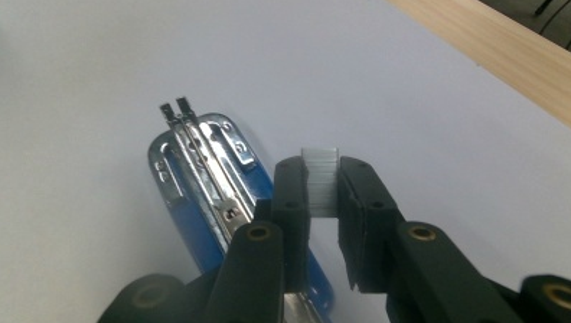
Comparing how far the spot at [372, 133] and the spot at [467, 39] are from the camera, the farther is the spot at [467, 39].
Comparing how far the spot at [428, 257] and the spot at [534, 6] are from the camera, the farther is the spot at [534, 6].
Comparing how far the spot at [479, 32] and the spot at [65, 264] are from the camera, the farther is the spot at [479, 32].
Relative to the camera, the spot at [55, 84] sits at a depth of 9.3 inches.
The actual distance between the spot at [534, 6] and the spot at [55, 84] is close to 55.9 inches.
